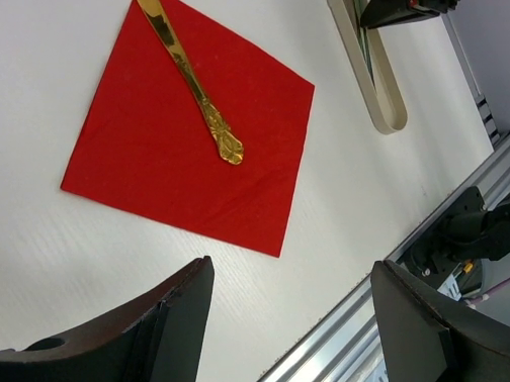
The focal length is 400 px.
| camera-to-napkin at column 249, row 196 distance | 38.5 centimeters |
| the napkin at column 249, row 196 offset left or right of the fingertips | 4.5 centimeters left |
